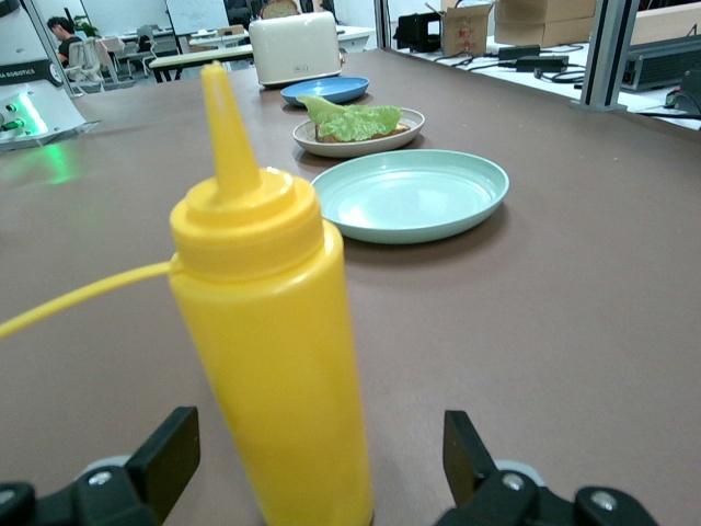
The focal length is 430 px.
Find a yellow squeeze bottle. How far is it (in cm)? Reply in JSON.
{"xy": [256, 276], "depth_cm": 9.5}
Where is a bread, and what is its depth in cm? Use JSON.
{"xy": [400, 128], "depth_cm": 60.9}
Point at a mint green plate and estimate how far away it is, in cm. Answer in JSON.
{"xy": [405, 196], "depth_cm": 43.9}
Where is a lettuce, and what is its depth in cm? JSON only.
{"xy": [348, 123], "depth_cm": 58.8}
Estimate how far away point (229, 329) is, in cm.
9.9
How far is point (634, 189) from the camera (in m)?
0.41
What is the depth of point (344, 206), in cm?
43.1
